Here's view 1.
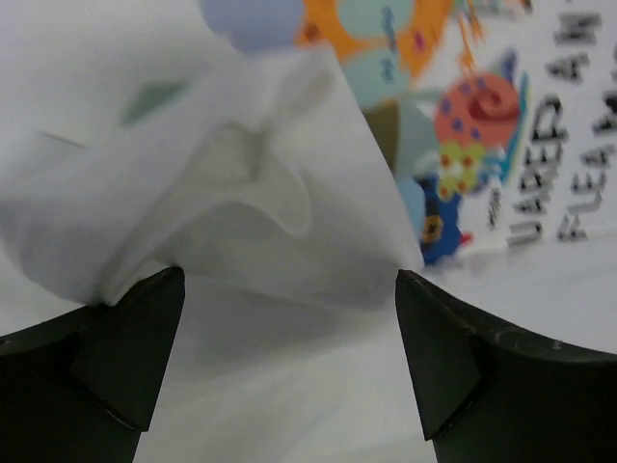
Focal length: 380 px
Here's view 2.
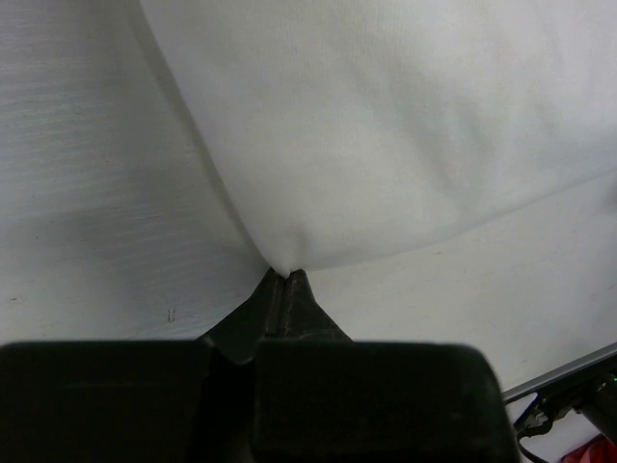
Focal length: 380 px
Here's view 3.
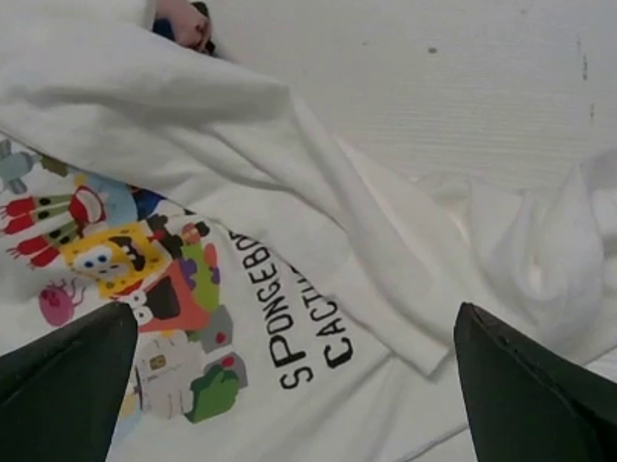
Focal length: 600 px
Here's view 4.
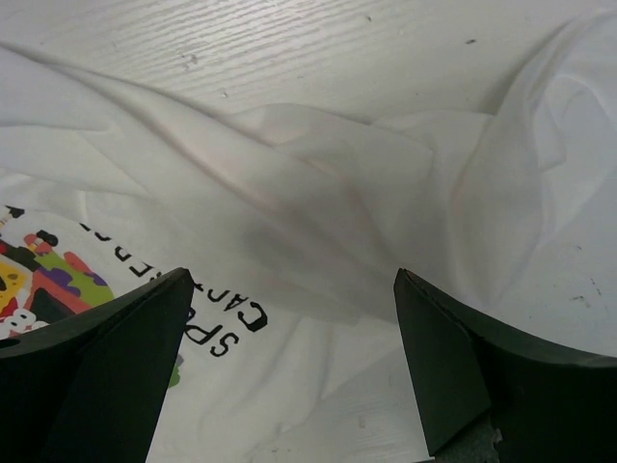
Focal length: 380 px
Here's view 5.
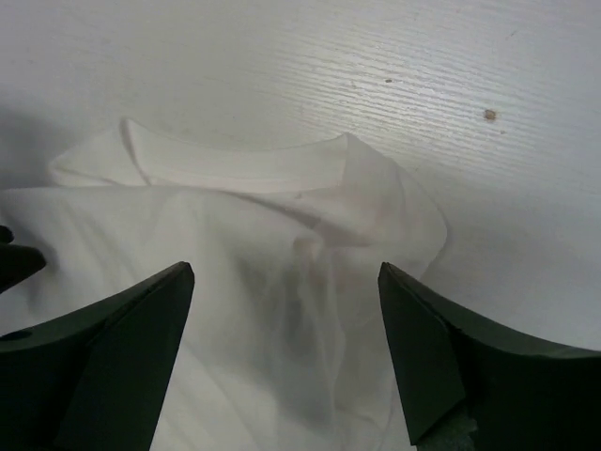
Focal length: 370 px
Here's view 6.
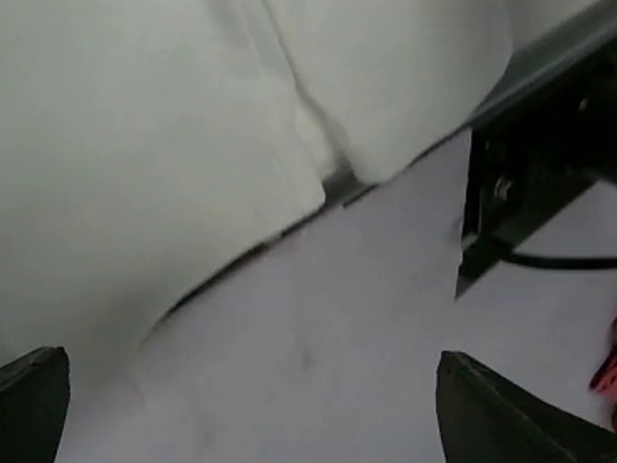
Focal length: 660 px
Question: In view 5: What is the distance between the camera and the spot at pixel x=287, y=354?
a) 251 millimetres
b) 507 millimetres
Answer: a

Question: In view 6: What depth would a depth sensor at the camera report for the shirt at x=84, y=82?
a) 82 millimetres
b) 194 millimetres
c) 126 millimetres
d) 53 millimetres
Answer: b

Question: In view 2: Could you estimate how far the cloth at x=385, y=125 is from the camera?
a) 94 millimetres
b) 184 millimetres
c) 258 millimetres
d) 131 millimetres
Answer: d

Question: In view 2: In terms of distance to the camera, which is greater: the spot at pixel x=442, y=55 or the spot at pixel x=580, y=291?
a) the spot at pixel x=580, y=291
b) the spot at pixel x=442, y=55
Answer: a

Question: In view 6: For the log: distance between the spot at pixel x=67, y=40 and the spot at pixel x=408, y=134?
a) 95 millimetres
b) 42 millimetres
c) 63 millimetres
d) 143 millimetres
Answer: d

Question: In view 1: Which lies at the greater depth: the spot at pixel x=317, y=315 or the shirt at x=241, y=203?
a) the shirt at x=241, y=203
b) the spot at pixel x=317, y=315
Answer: b

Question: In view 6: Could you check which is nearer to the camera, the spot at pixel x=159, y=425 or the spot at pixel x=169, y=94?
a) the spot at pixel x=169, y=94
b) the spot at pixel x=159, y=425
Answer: a

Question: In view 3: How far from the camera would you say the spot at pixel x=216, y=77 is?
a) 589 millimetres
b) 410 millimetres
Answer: b

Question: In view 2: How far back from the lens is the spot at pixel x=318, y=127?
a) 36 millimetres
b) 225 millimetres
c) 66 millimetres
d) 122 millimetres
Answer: d

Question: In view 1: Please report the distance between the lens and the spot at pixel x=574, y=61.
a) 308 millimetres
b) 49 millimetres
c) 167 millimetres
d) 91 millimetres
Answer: c

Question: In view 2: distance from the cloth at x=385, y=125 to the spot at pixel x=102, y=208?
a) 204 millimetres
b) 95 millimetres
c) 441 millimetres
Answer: b

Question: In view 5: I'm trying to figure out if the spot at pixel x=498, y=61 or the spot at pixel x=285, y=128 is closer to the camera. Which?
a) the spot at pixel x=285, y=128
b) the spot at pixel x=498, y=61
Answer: b

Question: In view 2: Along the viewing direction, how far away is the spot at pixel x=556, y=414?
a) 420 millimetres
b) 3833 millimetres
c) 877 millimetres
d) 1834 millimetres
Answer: a

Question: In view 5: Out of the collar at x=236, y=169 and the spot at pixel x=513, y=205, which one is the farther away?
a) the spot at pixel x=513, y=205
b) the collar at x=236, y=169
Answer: b

